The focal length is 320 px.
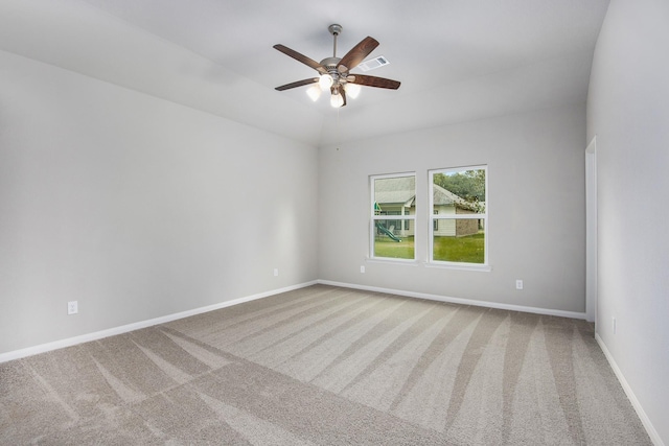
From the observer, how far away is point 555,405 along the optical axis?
205cm

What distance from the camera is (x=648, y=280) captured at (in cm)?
181

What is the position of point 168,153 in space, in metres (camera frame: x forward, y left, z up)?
(3.84, 2.02, 0.85)

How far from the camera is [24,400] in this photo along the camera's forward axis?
211 centimetres

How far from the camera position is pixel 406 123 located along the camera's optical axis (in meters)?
4.98

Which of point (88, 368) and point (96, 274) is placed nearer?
point (88, 368)

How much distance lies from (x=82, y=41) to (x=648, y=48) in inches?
165

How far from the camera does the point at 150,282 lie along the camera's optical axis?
3662 mm

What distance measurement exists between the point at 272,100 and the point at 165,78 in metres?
1.41

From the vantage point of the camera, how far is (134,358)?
2762mm

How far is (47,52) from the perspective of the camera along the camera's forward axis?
2828 millimetres

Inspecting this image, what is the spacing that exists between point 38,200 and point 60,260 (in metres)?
0.59

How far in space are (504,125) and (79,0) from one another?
4781mm

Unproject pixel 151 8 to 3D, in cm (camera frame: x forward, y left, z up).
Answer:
(261, 152, 177)

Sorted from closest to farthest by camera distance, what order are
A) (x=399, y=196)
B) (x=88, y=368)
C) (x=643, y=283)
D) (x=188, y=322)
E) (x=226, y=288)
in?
(x=643, y=283) → (x=88, y=368) → (x=188, y=322) → (x=226, y=288) → (x=399, y=196)

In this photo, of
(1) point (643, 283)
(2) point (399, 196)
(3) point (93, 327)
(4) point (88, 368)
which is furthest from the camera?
(2) point (399, 196)

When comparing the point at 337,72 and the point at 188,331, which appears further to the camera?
the point at 188,331

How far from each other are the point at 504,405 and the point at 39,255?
158 inches

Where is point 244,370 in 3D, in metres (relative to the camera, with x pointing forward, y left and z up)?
(2.56, 0.74, -1.20)

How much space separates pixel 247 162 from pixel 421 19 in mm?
3066

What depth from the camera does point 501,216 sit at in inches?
174

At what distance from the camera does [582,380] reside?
7.80 feet
